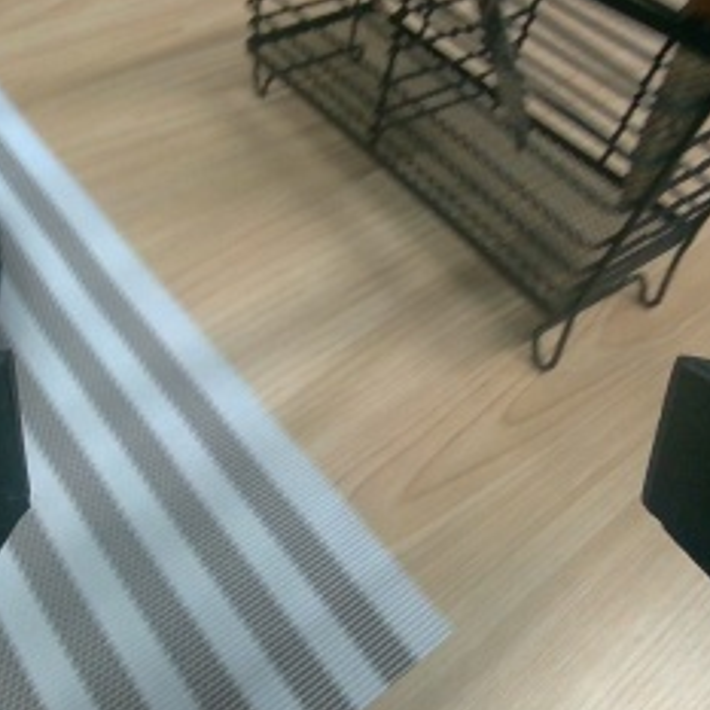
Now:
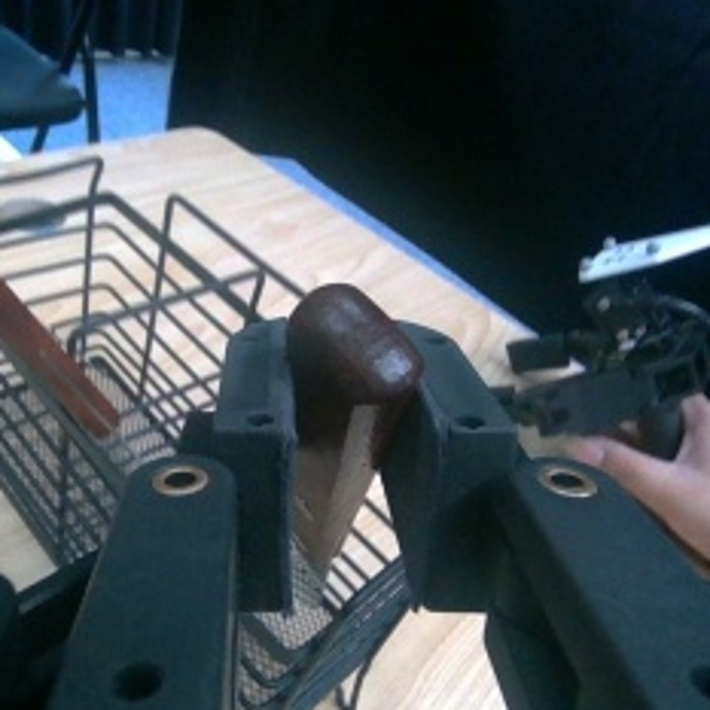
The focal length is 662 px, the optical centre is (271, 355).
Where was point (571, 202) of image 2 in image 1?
out of view
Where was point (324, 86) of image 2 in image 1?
out of view
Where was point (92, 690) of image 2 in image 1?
on the gripper
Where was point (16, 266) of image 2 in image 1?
out of view
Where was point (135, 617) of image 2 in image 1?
on the gripper
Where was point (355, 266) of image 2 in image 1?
out of view
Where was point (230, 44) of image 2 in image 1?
out of view
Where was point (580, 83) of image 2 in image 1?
out of view
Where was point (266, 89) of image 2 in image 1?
out of view
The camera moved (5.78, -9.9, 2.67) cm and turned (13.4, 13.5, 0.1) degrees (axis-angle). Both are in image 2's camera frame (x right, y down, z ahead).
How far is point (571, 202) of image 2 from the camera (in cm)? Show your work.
In image 1: out of view, so can't triangulate
Depth by eye ~ 120.4 cm
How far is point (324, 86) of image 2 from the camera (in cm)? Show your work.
In image 1: out of view, so can't triangulate
Depth by eye ~ 152.0 cm
